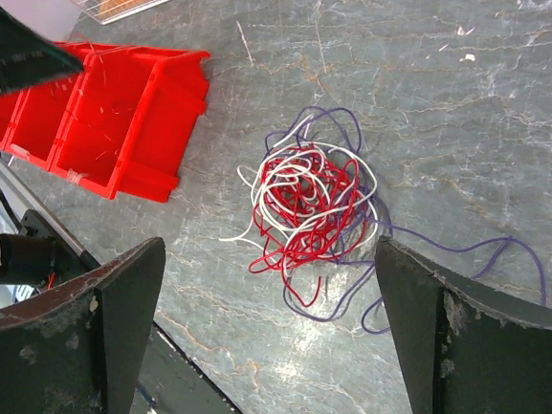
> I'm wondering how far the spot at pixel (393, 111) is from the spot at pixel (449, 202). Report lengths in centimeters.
My estimate is 8.9 cm.
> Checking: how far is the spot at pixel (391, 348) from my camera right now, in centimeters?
27.8 cm or so.
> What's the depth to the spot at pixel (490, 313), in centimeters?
The spot at pixel (490, 313) sits about 7.7 cm away.
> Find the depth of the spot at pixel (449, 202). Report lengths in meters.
Around 0.278 m.
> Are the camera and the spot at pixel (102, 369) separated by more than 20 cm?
No
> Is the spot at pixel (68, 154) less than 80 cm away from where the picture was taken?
Yes
